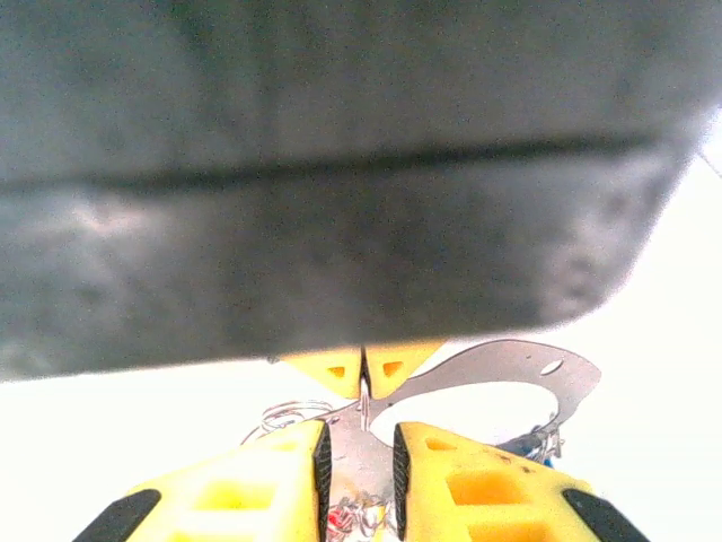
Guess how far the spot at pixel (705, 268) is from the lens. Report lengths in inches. 16.3 in.
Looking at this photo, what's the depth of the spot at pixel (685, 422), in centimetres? 29.9 cm.
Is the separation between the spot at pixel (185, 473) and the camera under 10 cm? Yes.
